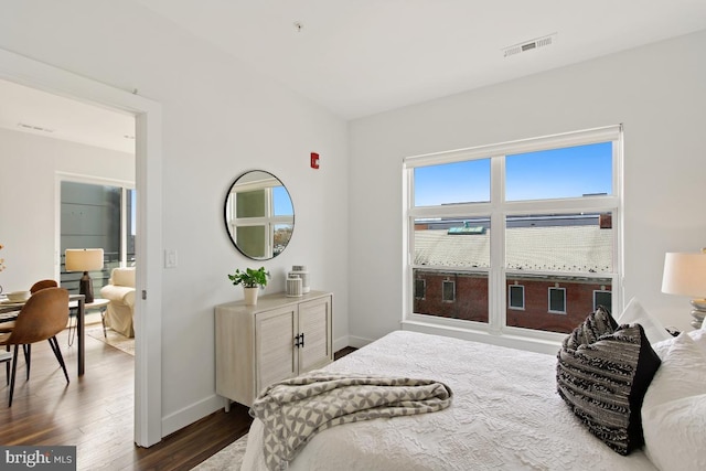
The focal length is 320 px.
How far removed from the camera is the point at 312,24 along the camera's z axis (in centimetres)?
215

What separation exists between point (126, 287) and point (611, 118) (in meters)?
5.77

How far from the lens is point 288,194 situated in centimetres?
304

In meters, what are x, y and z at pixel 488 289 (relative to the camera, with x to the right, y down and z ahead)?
(1.30, 0.52, 3.13)

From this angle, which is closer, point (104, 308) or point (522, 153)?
point (522, 153)

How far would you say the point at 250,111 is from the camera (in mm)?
2688

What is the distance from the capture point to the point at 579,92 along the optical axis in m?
2.61

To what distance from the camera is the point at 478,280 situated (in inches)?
126

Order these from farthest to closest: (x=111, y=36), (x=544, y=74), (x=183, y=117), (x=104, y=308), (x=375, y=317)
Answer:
(x=104, y=308), (x=375, y=317), (x=544, y=74), (x=183, y=117), (x=111, y=36)

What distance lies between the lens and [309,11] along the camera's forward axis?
202 cm

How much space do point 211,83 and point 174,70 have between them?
26 centimetres

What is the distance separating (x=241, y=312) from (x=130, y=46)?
1769mm

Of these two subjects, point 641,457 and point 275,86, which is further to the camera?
point 275,86

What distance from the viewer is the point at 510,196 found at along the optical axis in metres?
3.03

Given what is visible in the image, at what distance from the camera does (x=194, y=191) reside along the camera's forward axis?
7.48 ft

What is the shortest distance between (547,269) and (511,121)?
135 centimetres

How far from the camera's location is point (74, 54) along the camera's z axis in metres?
1.71

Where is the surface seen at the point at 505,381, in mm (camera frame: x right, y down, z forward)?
(708, 675, 1506)

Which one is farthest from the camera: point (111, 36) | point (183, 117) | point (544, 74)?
point (544, 74)

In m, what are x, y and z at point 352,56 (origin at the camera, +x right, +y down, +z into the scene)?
(0.00, -1.39, 2.53)

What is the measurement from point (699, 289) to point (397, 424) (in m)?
1.95

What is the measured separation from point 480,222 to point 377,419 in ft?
8.05

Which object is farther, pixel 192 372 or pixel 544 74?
pixel 544 74
